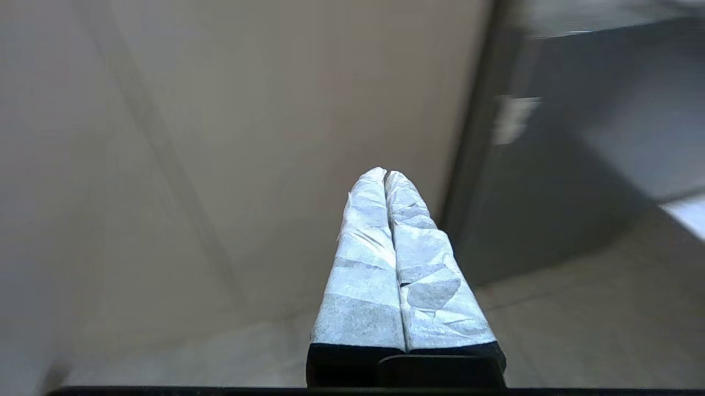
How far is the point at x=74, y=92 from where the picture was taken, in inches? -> 19.5
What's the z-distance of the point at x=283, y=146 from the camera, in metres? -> 0.661
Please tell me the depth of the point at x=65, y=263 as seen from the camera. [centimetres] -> 71.5
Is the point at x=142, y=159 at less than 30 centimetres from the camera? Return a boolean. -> false
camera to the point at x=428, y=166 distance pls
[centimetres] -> 80.4
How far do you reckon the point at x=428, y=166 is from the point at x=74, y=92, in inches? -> 24.8
